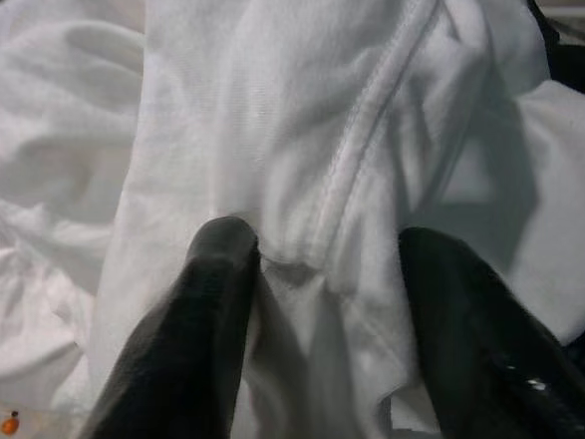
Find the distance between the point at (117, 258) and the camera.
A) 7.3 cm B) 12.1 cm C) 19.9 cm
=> B
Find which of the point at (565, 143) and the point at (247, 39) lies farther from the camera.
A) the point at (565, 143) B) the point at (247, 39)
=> A
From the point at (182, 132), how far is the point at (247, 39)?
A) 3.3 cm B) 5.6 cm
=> A
